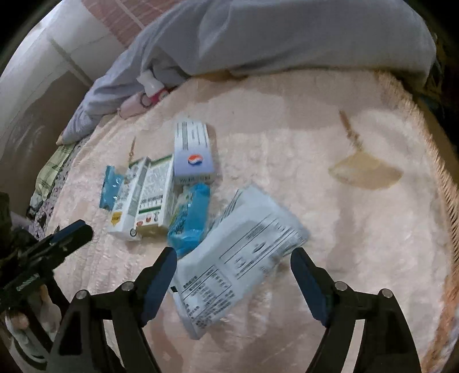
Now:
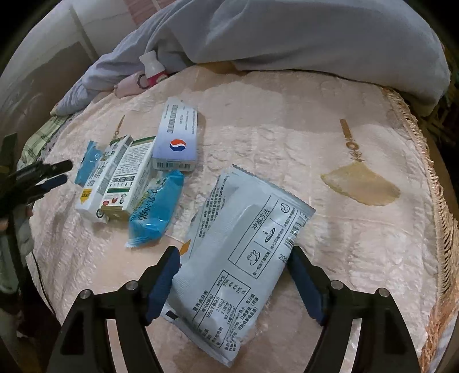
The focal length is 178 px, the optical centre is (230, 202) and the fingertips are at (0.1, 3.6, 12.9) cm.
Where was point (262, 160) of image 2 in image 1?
[275, 163]
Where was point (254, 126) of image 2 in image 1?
[262, 131]
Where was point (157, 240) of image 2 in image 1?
[194, 249]
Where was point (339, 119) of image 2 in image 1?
[338, 111]
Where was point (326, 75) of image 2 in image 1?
[319, 70]
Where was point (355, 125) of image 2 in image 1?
[353, 115]
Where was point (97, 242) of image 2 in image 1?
[134, 258]
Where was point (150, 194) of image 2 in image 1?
[182, 209]
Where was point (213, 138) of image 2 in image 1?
[226, 148]
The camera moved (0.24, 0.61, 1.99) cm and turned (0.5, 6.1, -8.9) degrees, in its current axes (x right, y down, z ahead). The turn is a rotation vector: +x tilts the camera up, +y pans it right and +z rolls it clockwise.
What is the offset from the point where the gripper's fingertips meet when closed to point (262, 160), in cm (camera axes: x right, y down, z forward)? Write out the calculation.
Match in image 1: (275, 163)
Lens distortion: small
Without the rotation = (275, 163) rotated by (-0.5, -6.1, 8.9) degrees = (260, 171)
Disparity in y = 171 - 160 = 11 px
Pixels from centre = 171 - 202 = -31 px
Depth = (focal length · move down - pixels from centre · move ahead) / disparity = (178 · 0.61 - (-31) · 1.99) / 11 = (108.58 - (-61.69)) / 11 = 170.27 / 11 = 15.5 cm
Right of the camera ≈ 2.9 cm
Down from the camera ≈ -3.8 cm
From the fingertips = (right, down, depth) - fingertips = (2.9, -3.8, 15.5) - (0.1, 3.6, 12.9) = (2.8, -7.4, 2.6) cm
Is that point where the fingertips would close? no
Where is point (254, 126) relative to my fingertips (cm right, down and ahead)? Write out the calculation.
Match in image 1: (262, 131)
Lens distortion: too large to triangulate
Depth by eye ≈ 18.0 cm
Right of the camera ≈ 2.6 cm
Down from the camera ≈ -8.3 cm
From the fingertips = (right, down, depth) - fingertips = (2.6, -8.3, 18.0) - (0.1, 3.6, 12.9) = (2.5, -11.9, 5.1) cm
Is that point where the fingertips would close? no
